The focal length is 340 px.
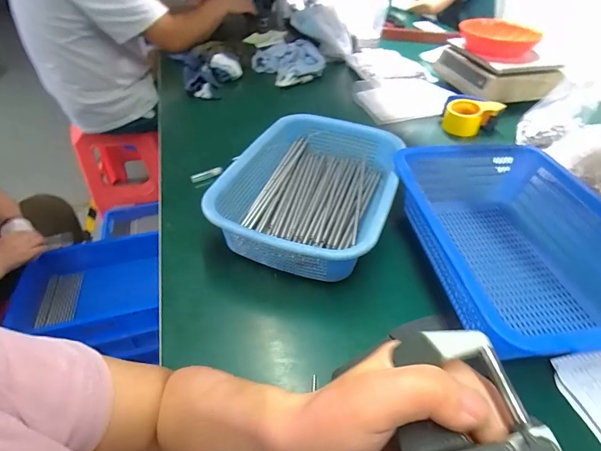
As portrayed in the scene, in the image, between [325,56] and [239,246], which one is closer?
[239,246]

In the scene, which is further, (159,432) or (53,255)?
(53,255)

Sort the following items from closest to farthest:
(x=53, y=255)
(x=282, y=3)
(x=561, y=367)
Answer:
(x=561, y=367) < (x=53, y=255) < (x=282, y=3)

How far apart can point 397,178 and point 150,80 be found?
0.933 metres

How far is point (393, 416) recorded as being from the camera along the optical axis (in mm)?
135

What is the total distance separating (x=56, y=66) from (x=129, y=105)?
0.187m

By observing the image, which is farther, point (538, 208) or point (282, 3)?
point (282, 3)

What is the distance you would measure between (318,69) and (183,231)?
676 mm

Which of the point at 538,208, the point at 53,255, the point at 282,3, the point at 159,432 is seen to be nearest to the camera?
the point at 159,432

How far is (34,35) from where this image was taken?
0.885m

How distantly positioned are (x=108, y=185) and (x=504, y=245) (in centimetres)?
134.9

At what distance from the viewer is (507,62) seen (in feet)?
2.653

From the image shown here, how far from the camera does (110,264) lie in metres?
1.082

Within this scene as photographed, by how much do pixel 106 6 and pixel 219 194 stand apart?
2.182 feet

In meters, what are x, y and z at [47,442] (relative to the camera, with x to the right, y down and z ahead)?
(-0.144, 0.125, 0.203)

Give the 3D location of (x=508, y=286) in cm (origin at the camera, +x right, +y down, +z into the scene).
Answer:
(30.3, 8.8, 47.0)

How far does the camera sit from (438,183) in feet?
1.861

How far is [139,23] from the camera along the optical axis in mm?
839

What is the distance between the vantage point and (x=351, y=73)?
3.537 ft

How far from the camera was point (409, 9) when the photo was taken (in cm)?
141.7

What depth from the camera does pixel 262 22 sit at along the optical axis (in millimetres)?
1130

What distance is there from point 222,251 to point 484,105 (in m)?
0.679

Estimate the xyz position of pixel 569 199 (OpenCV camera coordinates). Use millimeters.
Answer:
(423, -41, 504)
